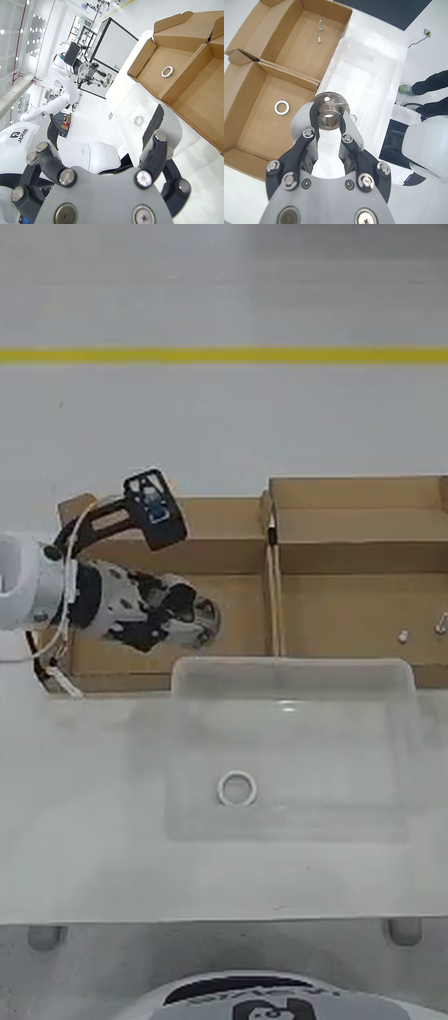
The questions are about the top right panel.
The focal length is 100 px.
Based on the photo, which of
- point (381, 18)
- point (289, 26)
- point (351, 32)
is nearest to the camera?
point (289, 26)

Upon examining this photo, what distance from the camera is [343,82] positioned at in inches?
15.51

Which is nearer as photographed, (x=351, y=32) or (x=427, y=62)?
(x=351, y=32)

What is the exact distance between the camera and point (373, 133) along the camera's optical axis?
0.391m

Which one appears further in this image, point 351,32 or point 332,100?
point 351,32

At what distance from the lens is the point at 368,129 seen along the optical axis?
389mm

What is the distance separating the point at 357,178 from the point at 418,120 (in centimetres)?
99.7

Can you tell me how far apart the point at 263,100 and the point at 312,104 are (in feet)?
1.067

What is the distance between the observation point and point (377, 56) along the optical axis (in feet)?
1.098

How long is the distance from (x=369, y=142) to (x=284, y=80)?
15.39 inches

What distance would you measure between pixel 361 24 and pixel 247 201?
82.6cm

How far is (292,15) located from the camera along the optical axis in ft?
1.190

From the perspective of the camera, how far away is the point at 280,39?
13.80 inches

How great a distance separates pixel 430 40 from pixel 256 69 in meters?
2.202

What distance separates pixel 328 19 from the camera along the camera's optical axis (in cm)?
41.6

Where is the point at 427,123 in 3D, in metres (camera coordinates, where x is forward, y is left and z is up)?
(0.389, -0.343, -0.042)

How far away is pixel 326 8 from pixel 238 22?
1.293 metres

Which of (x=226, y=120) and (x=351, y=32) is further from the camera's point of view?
(x=351, y=32)

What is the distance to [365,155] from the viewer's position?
0.258 feet

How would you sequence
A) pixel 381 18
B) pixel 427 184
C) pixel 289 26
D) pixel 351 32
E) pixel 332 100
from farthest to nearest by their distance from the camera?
pixel 427 184, pixel 381 18, pixel 351 32, pixel 289 26, pixel 332 100

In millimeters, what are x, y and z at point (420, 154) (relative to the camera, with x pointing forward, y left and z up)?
(353, -293, -148)

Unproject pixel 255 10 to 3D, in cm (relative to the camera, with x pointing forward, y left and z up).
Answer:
(40.6, 37.7, 48.3)

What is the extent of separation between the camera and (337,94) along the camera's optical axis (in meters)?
0.134
